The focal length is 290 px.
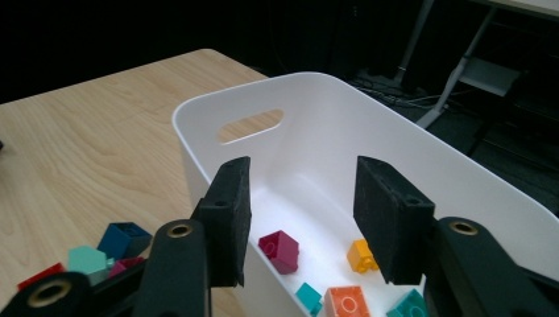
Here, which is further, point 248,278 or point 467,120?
point 467,120

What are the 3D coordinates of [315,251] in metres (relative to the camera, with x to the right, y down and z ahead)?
(0.041, 0.100, 0.310)

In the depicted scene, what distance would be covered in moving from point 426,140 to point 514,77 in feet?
5.77

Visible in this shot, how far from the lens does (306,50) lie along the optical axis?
5.100ft

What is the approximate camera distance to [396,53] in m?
2.07

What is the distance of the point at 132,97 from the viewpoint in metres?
0.50

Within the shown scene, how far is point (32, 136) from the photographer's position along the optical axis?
1.316ft

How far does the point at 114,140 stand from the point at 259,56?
4.386 feet

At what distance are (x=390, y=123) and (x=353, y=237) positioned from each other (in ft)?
0.45

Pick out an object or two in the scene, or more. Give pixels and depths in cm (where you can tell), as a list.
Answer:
- tub [198,141]: 26.8 cm
- orange brick [346,301]: 25.0 cm
- dark magenta brick [280,251]: 27.1 cm
- teal brick [410,308]
- yellow-orange brick [361,255]: 27.7 cm

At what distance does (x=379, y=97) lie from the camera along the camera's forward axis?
1995 millimetres

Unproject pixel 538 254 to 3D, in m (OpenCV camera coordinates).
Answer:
(0.177, 0.064, 0.193)

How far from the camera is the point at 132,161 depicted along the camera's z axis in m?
0.39

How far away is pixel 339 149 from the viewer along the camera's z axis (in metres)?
0.33

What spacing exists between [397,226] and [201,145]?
0.746 ft

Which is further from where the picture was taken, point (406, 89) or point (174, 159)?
point (406, 89)

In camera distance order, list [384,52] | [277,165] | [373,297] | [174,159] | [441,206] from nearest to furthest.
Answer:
[441,206] → [373,297] → [277,165] → [174,159] → [384,52]

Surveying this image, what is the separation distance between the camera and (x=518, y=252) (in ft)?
0.68
